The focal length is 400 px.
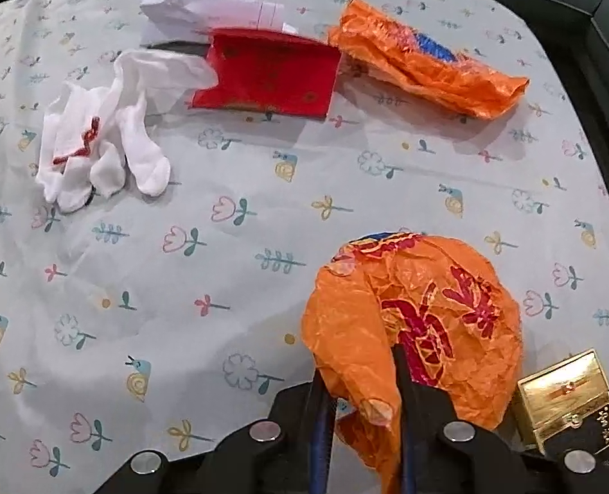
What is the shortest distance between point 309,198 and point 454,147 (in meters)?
0.101

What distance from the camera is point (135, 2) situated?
309 millimetres

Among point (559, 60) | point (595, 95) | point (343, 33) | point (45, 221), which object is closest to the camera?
point (45, 221)

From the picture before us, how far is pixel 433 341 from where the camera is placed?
0.425 feet

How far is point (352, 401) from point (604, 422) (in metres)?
0.153

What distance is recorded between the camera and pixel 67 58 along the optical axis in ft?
0.892

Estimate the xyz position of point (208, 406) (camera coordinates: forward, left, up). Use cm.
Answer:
(16.5, 4.5, -7.1)

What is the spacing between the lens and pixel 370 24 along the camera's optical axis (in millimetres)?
233

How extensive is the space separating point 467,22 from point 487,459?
36.7 cm

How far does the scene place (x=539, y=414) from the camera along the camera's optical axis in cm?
14.8

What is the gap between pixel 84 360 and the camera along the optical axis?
0.171 m

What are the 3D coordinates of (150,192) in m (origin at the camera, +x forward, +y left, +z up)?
(0.209, 0.087, 0.030)

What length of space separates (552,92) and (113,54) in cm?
36.6

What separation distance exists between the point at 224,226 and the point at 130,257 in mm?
54

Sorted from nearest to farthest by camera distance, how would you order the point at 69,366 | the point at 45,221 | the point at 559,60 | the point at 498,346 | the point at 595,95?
the point at 498,346
the point at 69,366
the point at 45,221
the point at 595,95
the point at 559,60

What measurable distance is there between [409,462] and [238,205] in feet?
0.538

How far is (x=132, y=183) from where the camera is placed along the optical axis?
0.709 feet

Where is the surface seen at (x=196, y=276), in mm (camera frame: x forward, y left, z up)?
(193, 54, -15)

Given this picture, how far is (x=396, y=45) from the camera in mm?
239

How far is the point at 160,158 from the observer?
0.717 feet

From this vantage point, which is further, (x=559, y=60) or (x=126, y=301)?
(x=559, y=60)

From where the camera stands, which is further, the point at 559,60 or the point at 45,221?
the point at 559,60

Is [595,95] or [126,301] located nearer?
[126,301]
